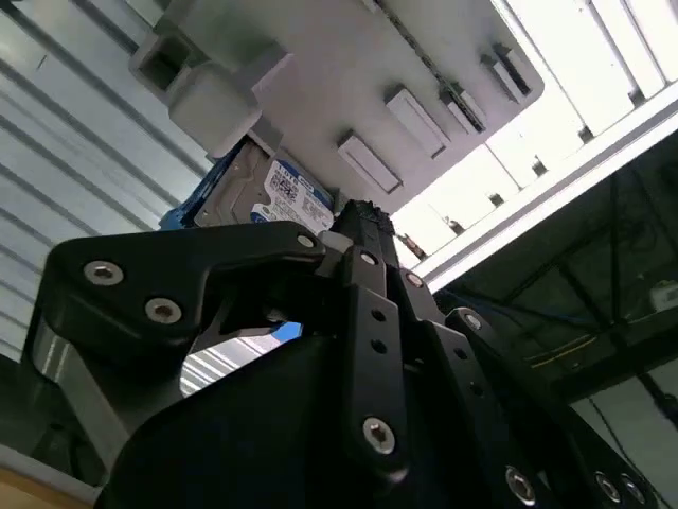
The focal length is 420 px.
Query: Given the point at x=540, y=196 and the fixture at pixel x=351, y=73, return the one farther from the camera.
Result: The point at x=540, y=196.
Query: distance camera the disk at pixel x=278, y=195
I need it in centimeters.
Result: 26.6 cm.
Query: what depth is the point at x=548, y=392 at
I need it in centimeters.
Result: 10.2 cm.
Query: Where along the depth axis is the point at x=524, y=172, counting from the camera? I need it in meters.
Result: 0.337 m.
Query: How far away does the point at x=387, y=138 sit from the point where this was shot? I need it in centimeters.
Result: 31.5 cm.
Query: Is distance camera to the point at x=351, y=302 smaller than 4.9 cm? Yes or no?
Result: No.
